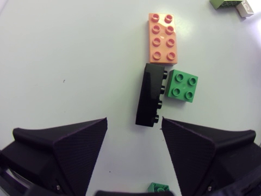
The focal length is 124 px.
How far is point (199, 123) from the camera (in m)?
0.149
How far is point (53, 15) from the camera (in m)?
0.155
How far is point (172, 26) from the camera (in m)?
0.128
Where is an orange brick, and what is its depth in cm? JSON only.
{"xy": [162, 37], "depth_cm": 12.9}
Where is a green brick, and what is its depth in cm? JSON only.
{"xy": [182, 86], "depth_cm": 13.0}
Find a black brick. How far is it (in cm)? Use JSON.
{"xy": [150, 95], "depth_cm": 12.3}
